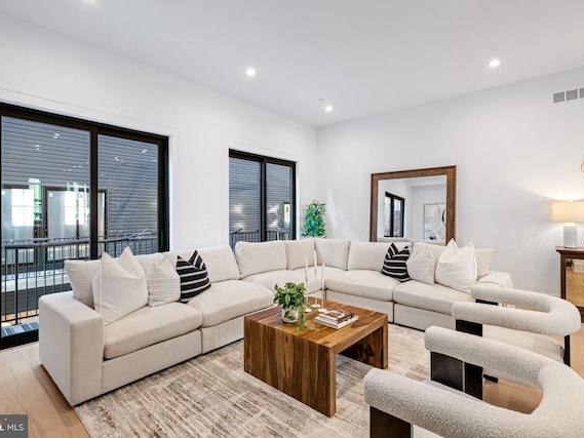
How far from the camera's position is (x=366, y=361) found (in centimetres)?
256

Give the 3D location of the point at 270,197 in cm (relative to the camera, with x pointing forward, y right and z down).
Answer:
(549, -40, -39)

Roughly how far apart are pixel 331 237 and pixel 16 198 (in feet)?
15.5

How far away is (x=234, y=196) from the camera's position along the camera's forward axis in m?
4.83

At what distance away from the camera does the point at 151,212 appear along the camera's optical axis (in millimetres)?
3851

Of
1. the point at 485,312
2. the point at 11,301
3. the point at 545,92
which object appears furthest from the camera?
the point at 545,92

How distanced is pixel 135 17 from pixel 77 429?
322cm

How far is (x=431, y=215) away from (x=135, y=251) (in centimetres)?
433

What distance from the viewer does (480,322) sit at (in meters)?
1.64

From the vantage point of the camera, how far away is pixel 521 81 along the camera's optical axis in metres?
4.11

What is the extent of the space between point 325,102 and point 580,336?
4251mm

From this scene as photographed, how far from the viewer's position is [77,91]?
3058 millimetres

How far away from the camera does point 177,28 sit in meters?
2.86

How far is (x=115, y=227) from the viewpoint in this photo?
3.54 m

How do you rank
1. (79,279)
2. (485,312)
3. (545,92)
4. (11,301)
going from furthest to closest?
1. (545,92)
2. (11,301)
3. (79,279)
4. (485,312)

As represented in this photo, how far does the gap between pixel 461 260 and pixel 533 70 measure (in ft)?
8.56

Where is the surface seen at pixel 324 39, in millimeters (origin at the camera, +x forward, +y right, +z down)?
(3079, 334, -1833)

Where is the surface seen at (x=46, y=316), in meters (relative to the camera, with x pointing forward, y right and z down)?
(2.27, -1.89, 0.75)

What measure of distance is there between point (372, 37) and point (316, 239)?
295cm

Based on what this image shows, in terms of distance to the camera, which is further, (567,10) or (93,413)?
(567,10)

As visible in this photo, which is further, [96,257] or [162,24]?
[96,257]

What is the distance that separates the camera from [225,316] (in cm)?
280

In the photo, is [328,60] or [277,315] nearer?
[277,315]
